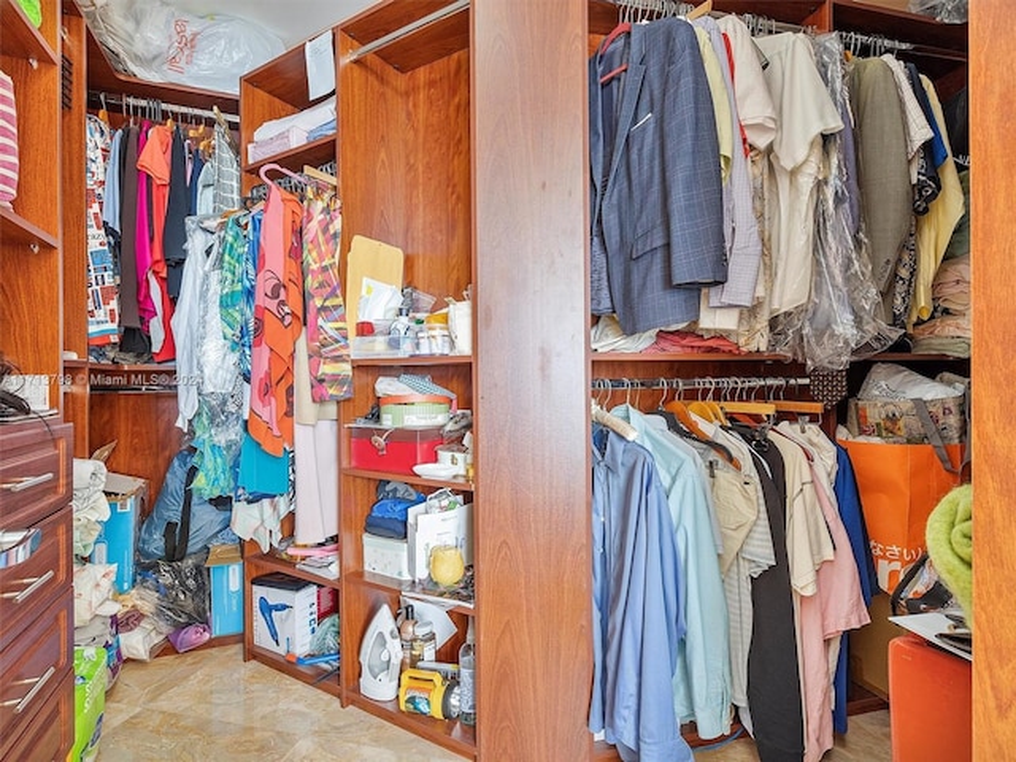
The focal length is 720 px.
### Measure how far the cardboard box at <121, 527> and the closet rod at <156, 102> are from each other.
approx. 1.49 m

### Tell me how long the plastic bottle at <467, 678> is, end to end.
approx. 0.29 m

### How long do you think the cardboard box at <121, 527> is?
approx. 0.37 m

